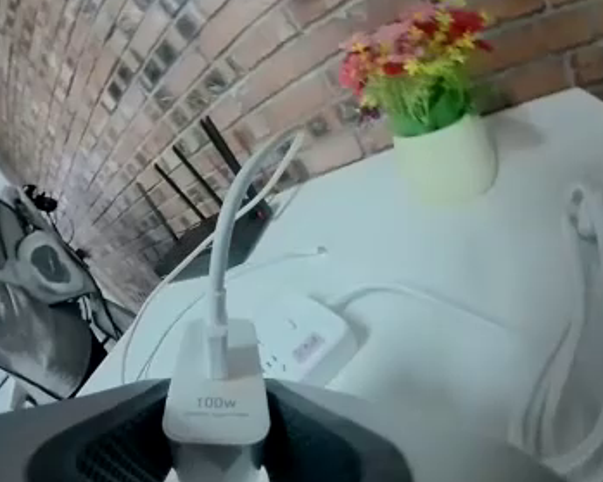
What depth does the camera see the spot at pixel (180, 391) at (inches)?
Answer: 2.9
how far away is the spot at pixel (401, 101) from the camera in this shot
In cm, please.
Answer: 23.3
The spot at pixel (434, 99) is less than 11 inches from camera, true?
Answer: yes
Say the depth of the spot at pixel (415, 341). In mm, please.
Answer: 178
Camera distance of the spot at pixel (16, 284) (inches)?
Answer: 14.0
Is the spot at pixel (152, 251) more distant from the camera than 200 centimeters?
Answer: no
